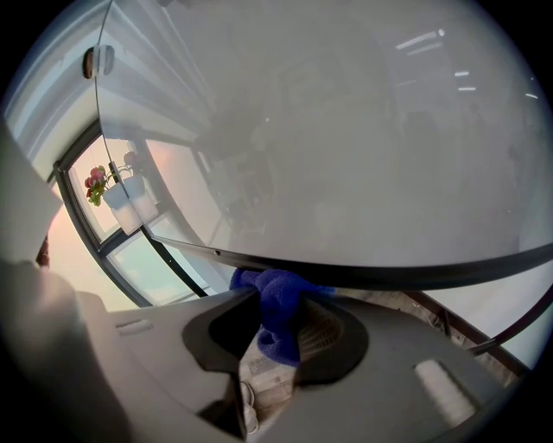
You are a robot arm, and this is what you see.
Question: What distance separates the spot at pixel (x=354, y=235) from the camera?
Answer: 7.8 cm.

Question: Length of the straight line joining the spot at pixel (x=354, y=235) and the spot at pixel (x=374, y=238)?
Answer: 1.3 cm.

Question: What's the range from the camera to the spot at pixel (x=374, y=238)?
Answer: 7.2 cm.

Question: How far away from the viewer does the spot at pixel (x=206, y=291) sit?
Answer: 103.1 cm.

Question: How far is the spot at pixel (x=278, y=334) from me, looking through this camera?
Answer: 9.0 cm.

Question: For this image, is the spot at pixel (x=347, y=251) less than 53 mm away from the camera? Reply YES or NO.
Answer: NO.

